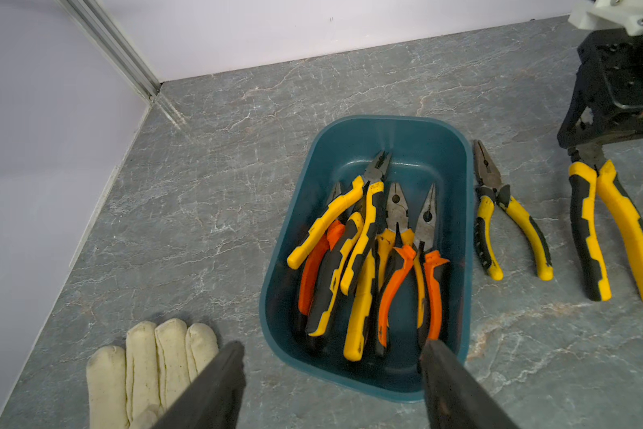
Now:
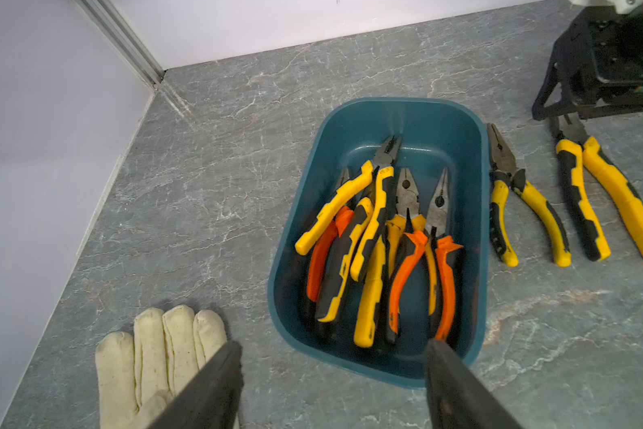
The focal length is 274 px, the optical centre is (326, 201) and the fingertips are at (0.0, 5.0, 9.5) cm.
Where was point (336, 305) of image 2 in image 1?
[326, 319]
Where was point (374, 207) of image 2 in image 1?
[364, 221]
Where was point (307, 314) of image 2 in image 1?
[298, 328]
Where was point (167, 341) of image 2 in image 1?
[159, 355]
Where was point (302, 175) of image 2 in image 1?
[295, 188]
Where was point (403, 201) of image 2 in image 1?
[393, 215]
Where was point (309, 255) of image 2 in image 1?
[300, 270]
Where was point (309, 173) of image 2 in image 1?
[302, 187]
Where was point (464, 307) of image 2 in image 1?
[450, 320]
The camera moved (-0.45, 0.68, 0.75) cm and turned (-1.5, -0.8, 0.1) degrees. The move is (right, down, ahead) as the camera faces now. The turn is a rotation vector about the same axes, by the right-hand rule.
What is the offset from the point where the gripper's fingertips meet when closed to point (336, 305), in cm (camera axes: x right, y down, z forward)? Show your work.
Same point in image 1: (326, 319)
Lens distortion: small
With the camera's turn undone = (326, 319) rotated by (1.5, 0.8, -0.1) degrees = (330, 311)
Parallax in x = 330 − 336 = -6 px, too small to triangulate
Depth by eye ≈ 20.9 cm
Right of the camera ≈ 0.7 cm
Down from the camera ≈ 7.5 cm
From the fingertips = (right, down, depth) − fingertips = (0.7, 7.5, 20.9) − (0.0, 5.0, 9.5) = (0.7, 2.5, 11.4) cm
Between the fingers? no
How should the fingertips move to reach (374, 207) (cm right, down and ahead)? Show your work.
Same point in image 1: (364, 221)
Lens distortion: small
With the camera's turn undone = (364, 221) rotated by (1.5, 0.8, -0.1) degrees = (368, 214)
Parallax in y = 214 − 207 = 7 px, too small to triangulate
Depth by eye ≈ 28.1 cm
Right of the camera = (x − centre x) × depth ÷ focal length = (374 − 326) × 28.1 ÷ 274 = 4.9 cm
Down from the camera = (y − centre y) × depth ÷ focal length = (207 − 201) × 28.1 ÷ 274 = 0.6 cm
From the fingertips = (right, down, depth) − fingertips = (4.9, 0.6, 28.1) − (0.0, 5.0, 9.5) = (4.9, -4.4, 18.6) cm
Between the fingers? no
